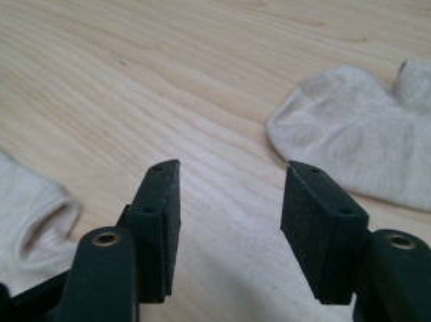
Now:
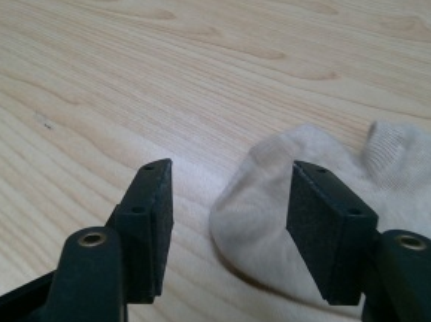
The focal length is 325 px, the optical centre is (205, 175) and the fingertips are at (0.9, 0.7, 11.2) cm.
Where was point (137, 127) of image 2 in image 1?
[200, 67]
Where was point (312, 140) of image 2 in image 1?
[351, 75]
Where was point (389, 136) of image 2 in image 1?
[418, 70]
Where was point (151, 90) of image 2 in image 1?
[210, 42]
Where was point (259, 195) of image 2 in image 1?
[305, 116]
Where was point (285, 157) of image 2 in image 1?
[327, 89]
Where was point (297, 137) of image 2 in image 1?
[338, 74]
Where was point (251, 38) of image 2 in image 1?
[294, 9]
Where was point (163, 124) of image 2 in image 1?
[221, 66]
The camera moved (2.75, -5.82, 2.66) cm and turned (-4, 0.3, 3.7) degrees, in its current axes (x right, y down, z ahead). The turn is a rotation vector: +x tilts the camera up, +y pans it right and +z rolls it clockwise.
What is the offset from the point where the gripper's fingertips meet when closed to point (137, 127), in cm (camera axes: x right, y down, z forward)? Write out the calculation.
Same point in image 1: (200, 67)
Lens distortion: small
Without the rotation = (200, 67) rotated by (4, -0.3, -3.7) degrees = (190, 42)
Parallax in y = 42 - 127 = -85 px
Pixels from centre = 42 - 175 = -133 px
Depth = (focal length * move down - pixels from centre * move ahead) / parallax = (325 * (-5.82) - (-133) * 2.66) / (-85) = (-1891.5 - (-353.78)) / (-85) = -1537.72 / (-85) = 18.1 cm
Right of the camera = (x - centre x) * depth / focal length = (137 - 205) * 18.1 / 325 = -3.8 cm
Down from the camera = (y - centre y) * depth / focal length = (127 - 175) * 18.1 / 325 = -2.7 cm
From the fingertips = (right, down, depth) - fingertips = (-3.8, -2.7, 18.1) - (0.9, 0.7, 11.2) = (-4.7, -3.4, 6.9) cm
Between the fingers? no
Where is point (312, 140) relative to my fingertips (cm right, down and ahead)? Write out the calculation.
Same point in image 1: (351, 75)
Lens distortion: small
Without the rotation = (351, 75) rotated by (4, -0.3, -3.7) degrees = (345, 40)
Parallax in y = 40 - 140 = -100 px
Pixels from centre = 40 - 175 = -135 px
Depth = (focal length * move down - pixels from centre * move ahead) / parallax = (325 * (-5.82) - (-135) * 2.66) / (-100) = (-1891.5 - (-359.1)) / (-100) = -1532.4 / (-100) = 15.3 cm
Right of the camera = (x - centre x) * depth / focal length = (312 - 205) * 15.3 / 325 = 5.0 cm
Down from the camera = (y - centre y) * depth / focal length = (140 - 175) * 15.3 / 325 = -1.6 cm
From the fingertips = (right, down, depth) - fingertips = (5.0, -1.6, 15.3) - (0.9, 0.7, 11.2) = (4.1, -2.3, 4.1) cm
Between the fingers? no
